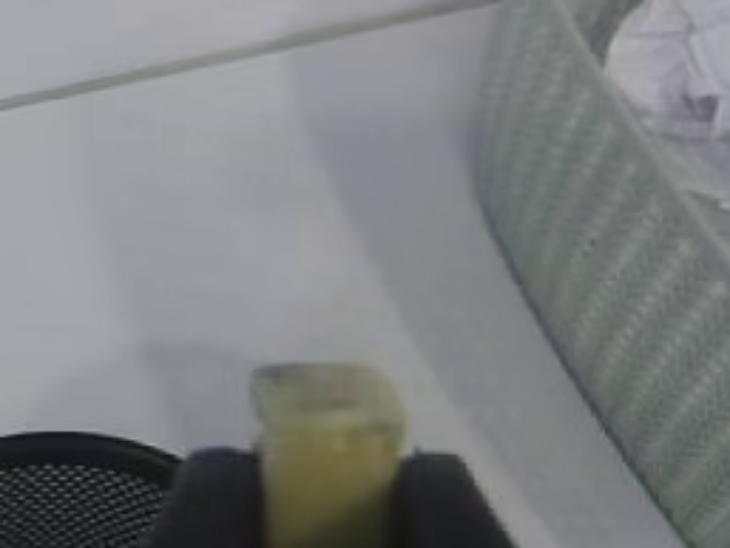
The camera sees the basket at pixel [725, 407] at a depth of 315mm.
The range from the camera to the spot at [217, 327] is 364mm.
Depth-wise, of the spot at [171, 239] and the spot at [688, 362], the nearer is the spot at [688, 362].
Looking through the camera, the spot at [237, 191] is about 391mm away.
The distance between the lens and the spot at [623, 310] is 337mm.
